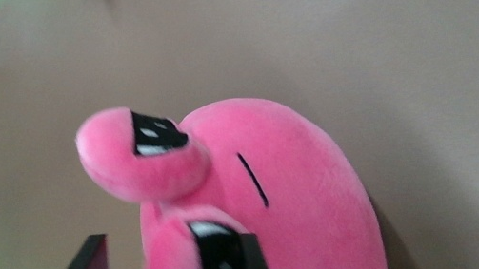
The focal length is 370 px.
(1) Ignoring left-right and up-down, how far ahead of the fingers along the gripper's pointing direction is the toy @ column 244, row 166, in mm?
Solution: 43 mm
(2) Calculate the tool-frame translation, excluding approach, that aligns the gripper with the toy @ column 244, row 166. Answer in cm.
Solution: right by 3.8 cm / up by 2.6 cm
